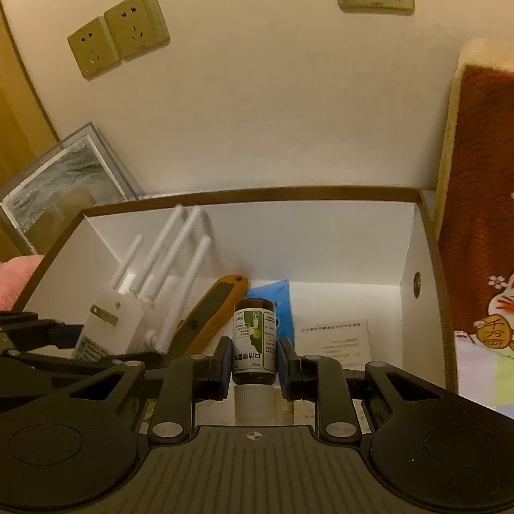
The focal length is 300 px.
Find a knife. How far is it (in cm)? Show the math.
Location: (215, 312)
Edge pixels: (191, 310), (217, 331)
Size in the image = sqrt((217 - 191)^2 + (331 - 310)^2) = 33 px
Physical size ≈ 3.3 cm
Distance from the camera = focal length * physical size / size in the image = 300 * 3.3 / 33 = 30.0 cm
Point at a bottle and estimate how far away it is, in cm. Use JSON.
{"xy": [255, 344], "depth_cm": 13.0}
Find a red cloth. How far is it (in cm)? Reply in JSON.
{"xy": [492, 190], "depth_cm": 12.3}
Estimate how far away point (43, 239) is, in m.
0.39
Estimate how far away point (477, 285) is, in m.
0.17
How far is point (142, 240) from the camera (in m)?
0.31
